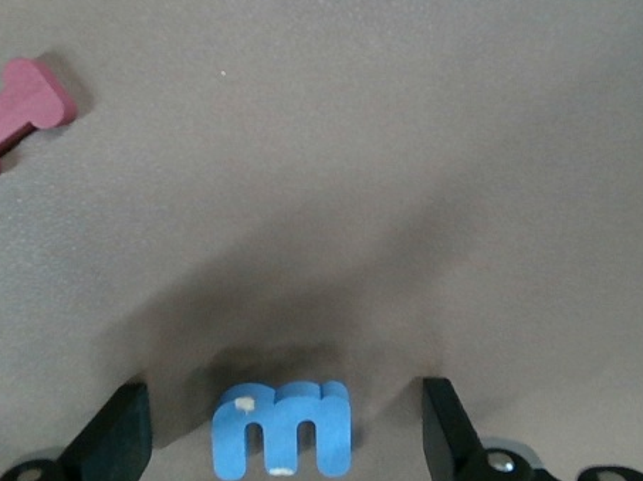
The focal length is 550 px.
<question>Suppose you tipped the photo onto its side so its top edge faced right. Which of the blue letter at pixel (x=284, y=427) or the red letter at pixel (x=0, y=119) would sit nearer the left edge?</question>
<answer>the blue letter</answer>
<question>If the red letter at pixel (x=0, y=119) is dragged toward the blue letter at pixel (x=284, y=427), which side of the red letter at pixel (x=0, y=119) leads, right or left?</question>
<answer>right</answer>
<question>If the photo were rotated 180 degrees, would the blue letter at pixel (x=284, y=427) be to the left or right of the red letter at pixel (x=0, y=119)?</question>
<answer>left</answer>
